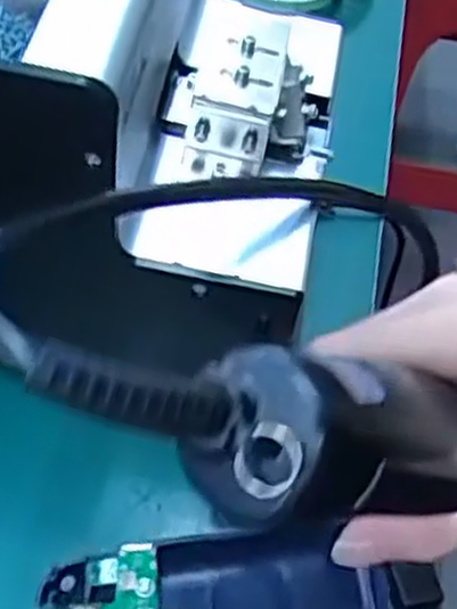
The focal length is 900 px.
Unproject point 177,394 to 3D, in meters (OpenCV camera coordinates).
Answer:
(-0.010, 0.017, 0.171)

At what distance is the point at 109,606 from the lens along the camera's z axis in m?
0.262

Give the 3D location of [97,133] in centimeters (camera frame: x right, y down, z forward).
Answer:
(-3.1, -4.1, 21.6)

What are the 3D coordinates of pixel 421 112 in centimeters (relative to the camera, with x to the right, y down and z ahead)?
(30.2, -30.2, 139.8)

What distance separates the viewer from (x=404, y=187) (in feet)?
3.992

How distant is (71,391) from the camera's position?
6.35 inches

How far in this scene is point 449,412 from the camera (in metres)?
0.260

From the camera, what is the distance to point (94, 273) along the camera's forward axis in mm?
258

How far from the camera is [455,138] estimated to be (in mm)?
1420

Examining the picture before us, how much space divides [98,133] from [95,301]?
0.062 metres

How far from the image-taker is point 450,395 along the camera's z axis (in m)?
0.265

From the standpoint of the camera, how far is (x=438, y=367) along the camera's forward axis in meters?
0.265

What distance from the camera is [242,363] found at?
18.6 centimetres
